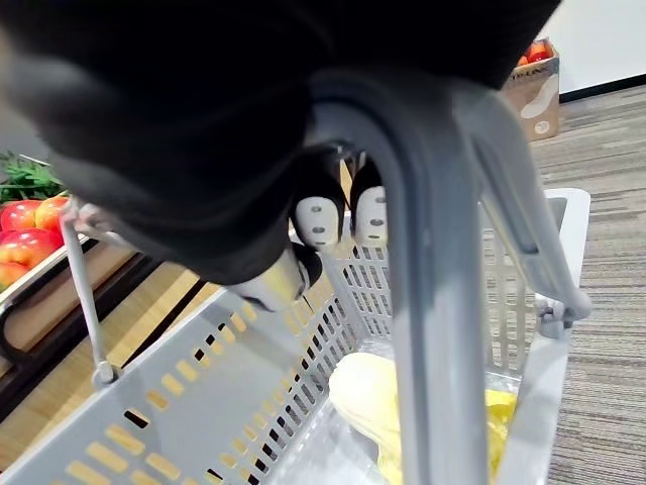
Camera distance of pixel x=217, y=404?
Around 0.267 metres.
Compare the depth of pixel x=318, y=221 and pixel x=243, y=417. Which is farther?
Pixel x=243, y=417.
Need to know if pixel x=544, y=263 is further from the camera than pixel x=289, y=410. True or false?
False.
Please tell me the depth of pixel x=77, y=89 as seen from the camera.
Around 0.041 metres.
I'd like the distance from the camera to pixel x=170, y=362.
Around 0.239 metres.
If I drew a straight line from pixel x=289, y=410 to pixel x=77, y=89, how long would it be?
Around 0.340 metres.
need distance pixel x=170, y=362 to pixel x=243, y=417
Around 0.096 metres.
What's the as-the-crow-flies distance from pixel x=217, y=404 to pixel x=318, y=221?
Around 0.238 metres.
